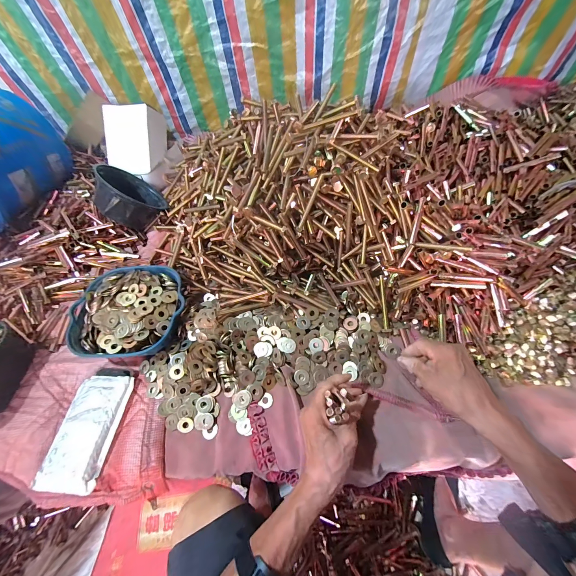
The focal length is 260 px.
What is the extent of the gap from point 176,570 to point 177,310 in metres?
0.348

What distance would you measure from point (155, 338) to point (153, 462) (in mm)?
190

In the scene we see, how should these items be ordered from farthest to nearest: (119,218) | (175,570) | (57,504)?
1. (119,218)
2. (57,504)
3. (175,570)

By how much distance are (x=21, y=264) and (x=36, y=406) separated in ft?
1.092

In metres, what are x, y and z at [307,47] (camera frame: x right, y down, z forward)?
(0.054, -0.677, 0.744)

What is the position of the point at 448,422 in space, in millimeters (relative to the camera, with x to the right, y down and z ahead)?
(241, 202, 397)

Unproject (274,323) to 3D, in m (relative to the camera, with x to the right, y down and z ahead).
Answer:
(-0.025, 0.064, 0.477)

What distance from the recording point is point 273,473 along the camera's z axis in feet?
1.303

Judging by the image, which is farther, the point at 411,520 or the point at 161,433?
the point at 411,520

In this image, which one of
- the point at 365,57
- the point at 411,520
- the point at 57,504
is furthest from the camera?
the point at 365,57

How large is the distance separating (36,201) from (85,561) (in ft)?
3.078

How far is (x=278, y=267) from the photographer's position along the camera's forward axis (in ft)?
1.729

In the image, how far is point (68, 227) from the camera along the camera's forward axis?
2.018 feet

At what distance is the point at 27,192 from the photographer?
63.0 centimetres

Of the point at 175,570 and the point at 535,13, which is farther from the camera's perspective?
the point at 535,13

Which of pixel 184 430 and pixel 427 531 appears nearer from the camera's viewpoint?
pixel 184 430

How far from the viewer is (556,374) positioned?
1.404 feet

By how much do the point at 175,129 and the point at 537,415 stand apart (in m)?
1.210

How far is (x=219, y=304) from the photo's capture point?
49.6cm

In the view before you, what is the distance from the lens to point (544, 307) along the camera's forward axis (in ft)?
1.456

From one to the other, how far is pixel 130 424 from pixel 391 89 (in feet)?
3.718

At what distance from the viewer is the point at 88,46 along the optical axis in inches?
28.54

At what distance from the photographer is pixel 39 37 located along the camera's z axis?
709 millimetres
